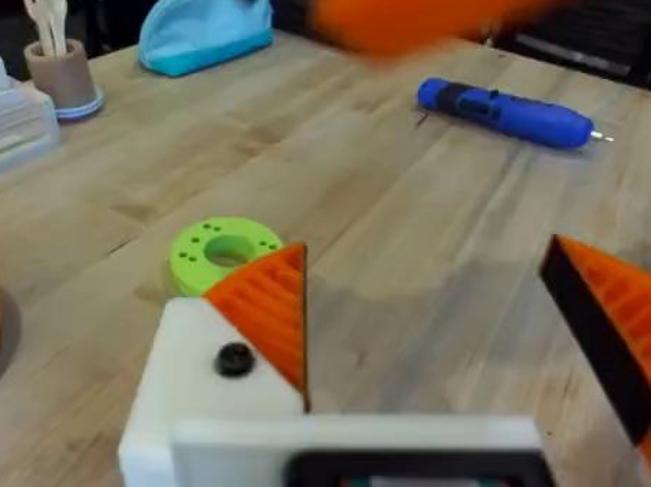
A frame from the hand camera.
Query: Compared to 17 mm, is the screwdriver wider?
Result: Yes.
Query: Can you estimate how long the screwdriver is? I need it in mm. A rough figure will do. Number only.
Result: 244
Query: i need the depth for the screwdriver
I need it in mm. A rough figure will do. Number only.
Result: 596
